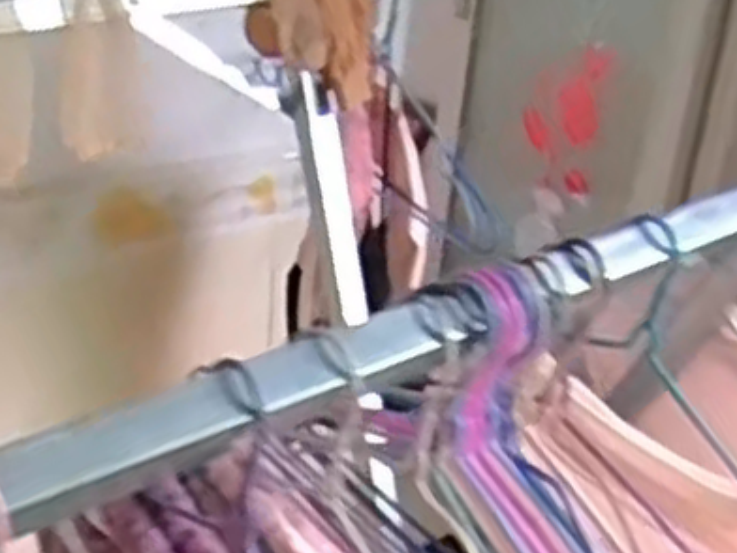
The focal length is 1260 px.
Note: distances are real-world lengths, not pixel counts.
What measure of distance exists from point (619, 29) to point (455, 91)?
0.440m

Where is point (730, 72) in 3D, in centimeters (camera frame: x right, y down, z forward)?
(54.8, -31.0, 188.9)

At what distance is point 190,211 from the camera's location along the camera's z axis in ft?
4.381

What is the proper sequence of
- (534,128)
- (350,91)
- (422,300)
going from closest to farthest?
(422,300)
(350,91)
(534,128)

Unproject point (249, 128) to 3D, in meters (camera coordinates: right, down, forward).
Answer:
(-0.124, -0.153, 1.330)

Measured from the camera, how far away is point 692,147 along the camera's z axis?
1.991 meters

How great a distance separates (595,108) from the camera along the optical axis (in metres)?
2.105

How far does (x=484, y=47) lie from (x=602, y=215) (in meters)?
0.394

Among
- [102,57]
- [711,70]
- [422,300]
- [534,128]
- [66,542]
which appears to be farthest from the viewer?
[534,128]

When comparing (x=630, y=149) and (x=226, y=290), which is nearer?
(x=226, y=290)

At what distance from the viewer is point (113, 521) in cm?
58.2

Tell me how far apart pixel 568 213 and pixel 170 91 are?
102.0 cm

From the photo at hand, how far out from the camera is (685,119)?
1974 millimetres

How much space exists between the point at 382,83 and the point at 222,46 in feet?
0.516

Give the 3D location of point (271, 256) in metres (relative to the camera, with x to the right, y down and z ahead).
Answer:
(-0.105, -0.021, 1.381)

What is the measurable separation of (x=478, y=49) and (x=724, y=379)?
1.527 metres

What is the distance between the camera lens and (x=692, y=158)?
1.999 meters

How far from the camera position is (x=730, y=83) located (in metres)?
1.899

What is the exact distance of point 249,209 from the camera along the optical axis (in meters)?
1.405

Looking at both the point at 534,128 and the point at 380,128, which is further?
the point at 534,128

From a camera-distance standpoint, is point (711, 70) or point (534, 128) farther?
point (534, 128)

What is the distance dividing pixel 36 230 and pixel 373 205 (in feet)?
1.072

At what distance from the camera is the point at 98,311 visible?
50.82 inches
